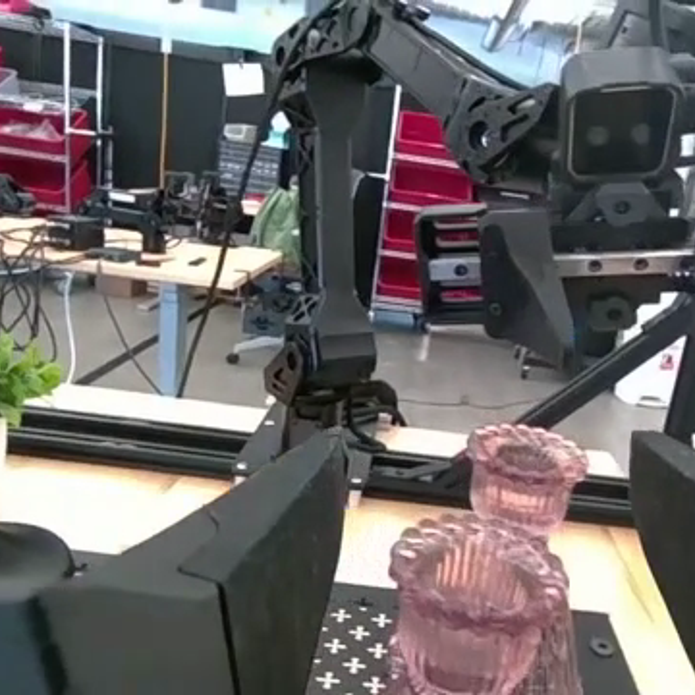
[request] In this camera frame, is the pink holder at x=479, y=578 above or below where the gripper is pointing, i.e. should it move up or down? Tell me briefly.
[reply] Direction: down.
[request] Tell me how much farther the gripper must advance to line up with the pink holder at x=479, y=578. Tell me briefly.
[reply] 0.4 inches from the fingertips.
